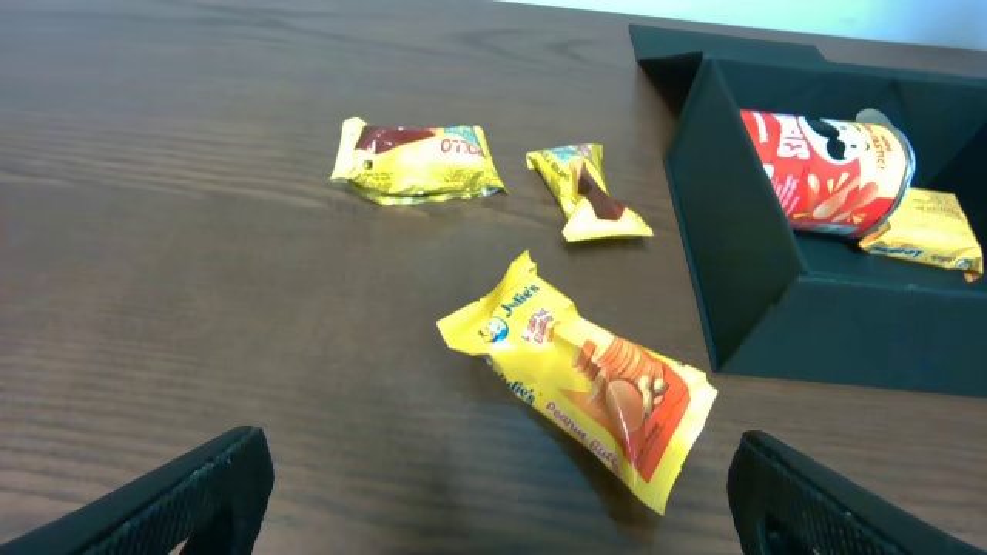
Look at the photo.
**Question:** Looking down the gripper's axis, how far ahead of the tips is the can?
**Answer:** Approximately 0.201 metres.

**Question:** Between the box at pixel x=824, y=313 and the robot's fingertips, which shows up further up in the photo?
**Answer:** The box at pixel x=824, y=313 is further up in the photo.

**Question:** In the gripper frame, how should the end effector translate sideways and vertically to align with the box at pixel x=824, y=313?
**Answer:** Aligning the claw with the box at pixel x=824, y=313 in the gripper's frame takes 0.138 metres to the right and 0.033 metres down.

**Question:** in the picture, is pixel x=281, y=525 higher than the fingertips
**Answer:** No.

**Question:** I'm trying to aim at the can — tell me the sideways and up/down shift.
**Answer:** Translate 0.186 metres to the right and 0.010 metres up.

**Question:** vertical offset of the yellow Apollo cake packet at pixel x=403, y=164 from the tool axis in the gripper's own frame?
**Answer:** Looks like 0.002 metres up.

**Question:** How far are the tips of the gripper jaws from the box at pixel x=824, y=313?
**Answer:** Approximately 0.179 metres.

